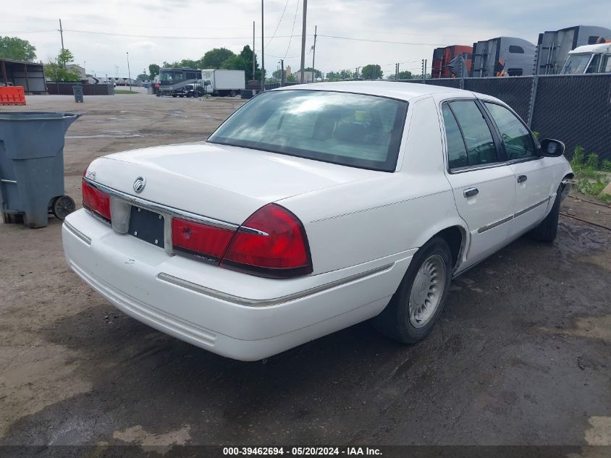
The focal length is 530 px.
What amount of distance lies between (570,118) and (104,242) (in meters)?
11.0

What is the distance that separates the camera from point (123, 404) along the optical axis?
2796 millimetres

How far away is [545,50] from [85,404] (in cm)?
2240

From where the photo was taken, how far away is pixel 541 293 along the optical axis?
4577 millimetres

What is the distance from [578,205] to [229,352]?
7272 mm

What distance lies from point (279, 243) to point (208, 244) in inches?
14.2

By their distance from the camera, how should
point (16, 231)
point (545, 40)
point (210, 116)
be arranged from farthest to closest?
point (210, 116) > point (545, 40) > point (16, 231)

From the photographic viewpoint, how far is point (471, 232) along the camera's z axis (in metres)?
3.73

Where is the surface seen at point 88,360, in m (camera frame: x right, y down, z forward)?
(-1.33, 0.81, 3.23)

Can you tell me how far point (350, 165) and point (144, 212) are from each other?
1197 millimetres

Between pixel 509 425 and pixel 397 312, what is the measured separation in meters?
0.85

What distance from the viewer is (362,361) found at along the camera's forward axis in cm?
333

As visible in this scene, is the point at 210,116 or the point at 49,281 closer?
the point at 49,281

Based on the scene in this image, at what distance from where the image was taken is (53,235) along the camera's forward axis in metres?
5.70

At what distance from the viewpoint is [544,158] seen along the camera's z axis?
501 cm

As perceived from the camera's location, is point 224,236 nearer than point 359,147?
Yes

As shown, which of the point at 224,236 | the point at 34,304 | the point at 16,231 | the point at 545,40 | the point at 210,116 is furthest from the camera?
the point at 210,116

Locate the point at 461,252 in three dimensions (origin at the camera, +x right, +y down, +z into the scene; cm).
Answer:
(111, 17, 376)

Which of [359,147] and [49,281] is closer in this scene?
[359,147]

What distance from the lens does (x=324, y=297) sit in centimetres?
259

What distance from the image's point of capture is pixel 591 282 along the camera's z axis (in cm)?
486

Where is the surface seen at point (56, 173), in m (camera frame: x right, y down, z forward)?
(-2.81, -0.63, 5.95)

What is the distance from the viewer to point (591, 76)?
10.6 metres
